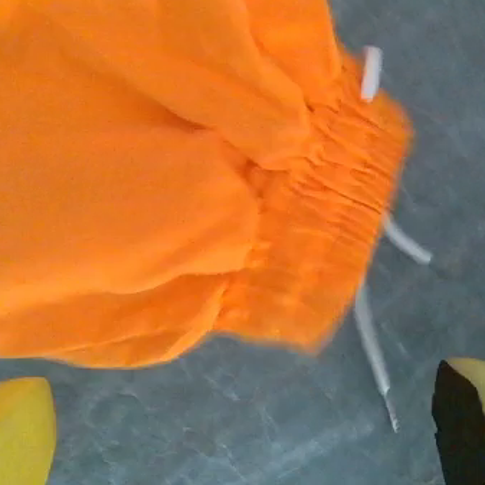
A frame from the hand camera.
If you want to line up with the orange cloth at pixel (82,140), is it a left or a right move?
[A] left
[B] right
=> A
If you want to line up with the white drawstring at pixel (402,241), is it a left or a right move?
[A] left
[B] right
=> B
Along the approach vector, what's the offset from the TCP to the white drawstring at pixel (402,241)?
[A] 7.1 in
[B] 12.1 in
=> A
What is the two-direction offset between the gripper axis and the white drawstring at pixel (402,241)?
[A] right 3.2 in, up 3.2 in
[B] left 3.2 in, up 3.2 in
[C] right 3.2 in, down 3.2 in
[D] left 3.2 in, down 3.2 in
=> C
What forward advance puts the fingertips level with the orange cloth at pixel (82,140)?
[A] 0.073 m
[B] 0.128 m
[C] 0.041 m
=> B
